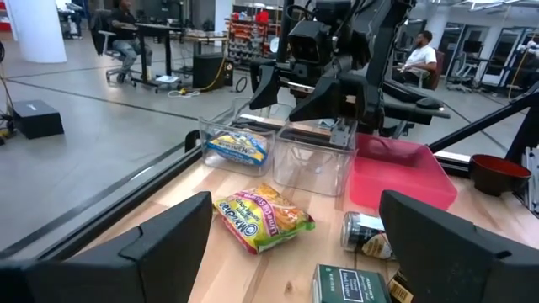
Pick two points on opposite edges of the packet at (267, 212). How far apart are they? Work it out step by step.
True span ≈ 10.6 cm
Edges: (229, 230), (290, 203)
Span in the image = √((290 − 229)² + (230 − 203)²) = 67 px
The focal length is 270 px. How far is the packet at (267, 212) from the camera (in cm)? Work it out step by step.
Depth = focal length × true span / span in the image = 270 × 10.6 / 67 = 42.7 cm
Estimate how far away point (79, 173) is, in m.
2.090
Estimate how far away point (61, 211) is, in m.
1.698
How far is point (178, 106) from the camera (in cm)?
377.3
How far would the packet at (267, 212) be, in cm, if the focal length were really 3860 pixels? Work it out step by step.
Depth = focal length × true span / span in the image = 3860 × 10.6 / 67 = 610.7 cm
